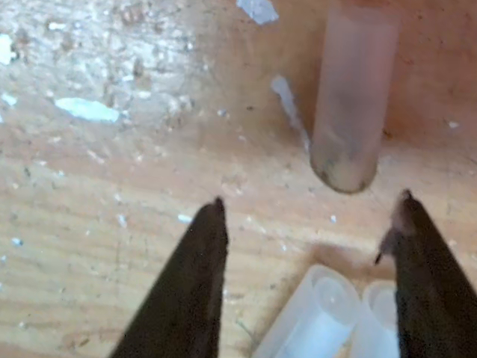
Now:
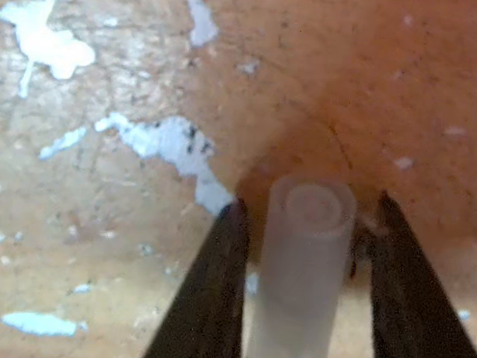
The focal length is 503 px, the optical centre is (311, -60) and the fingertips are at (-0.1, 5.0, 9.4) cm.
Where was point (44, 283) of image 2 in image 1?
[95, 72]
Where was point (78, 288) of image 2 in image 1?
[125, 78]
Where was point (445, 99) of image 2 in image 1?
out of view
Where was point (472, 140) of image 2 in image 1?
out of view
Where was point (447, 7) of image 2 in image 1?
out of view
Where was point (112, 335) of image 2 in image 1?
[149, 125]
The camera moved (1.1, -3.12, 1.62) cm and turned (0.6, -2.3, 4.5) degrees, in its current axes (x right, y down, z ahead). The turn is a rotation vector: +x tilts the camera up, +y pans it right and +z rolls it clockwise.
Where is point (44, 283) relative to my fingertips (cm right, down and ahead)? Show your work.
Match in image 1: (95, 72)
Lens distortion: small
Without the rotation = (95, 72) rotated by (-0.6, 2.3, -4.5) degrees = (129, 91)
Shift in y = 91 - 283 = -192 px
Pixels from centre = 91 - (-60) = 151 px
Depth = (focal length * move down - pixels from centre * move ahead) / shift = (503 * (-3.12) - 151 * 1.62) / (-192) = (-1569.36 - 244.62) / (-192) = -1813.98 / (-192) = 9.4 cm
Right of the camera: about -5.0 cm
Down from the camera: about 6.0 cm
Offset = (right, down, depth) - fingertips = (-5.0, 6.0, 9.4) - (-0.1, 5.0, 9.4) = (-4.9, 1.0, 0.0) cm
Is that point where the fingertips would close? maybe
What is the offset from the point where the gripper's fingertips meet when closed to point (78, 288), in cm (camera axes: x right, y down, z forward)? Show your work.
Match in image 1: (125, 78)
Lens distortion: small
Without the rotation = (125, 78) rotated by (-0.6, 2.3, -4.5) degrees = (158, 95)
Shift in y = 95 - 288 = -193 px
Pixels from centre = 95 - (-60) = 155 px
Depth = (focal length * move down - pixels from centre * move ahead) / shift = (503 * (-3.12) - 155 * 1.62) / (-193) = (-1569.36 - 251.1) / (-193) = -1820.46 / (-193) = 9.4 cm
Right of the camera: about -4.3 cm
Down from the camera: about 6.1 cm
Offset = (right, down, depth) - fingertips = (-4.3, 6.1, 9.4) - (-0.1, 5.0, 9.4) = (-4.2, 1.1, 0.0) cm
Is that point where the fingertips would close? maybe
